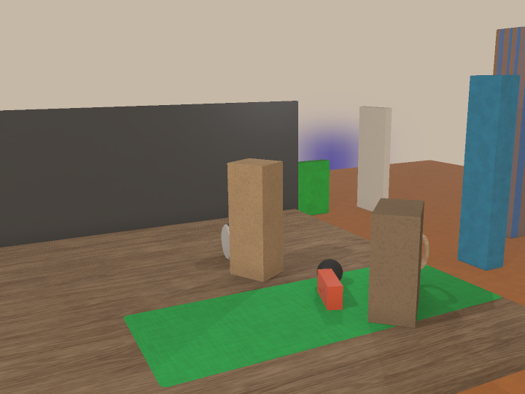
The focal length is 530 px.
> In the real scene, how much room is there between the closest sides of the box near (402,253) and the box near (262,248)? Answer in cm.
23 centimetres
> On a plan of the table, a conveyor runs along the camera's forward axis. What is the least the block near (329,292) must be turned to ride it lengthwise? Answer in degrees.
6°
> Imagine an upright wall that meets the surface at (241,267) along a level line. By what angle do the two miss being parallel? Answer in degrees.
0°
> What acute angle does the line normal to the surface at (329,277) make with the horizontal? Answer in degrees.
90°
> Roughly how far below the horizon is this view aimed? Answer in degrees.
12°
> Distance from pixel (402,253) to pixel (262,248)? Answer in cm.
32 centimetres
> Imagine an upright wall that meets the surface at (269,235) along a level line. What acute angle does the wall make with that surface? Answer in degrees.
0°
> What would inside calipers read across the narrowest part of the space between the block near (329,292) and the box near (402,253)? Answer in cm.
5 centimetres
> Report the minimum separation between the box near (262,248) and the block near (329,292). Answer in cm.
12 centimetres
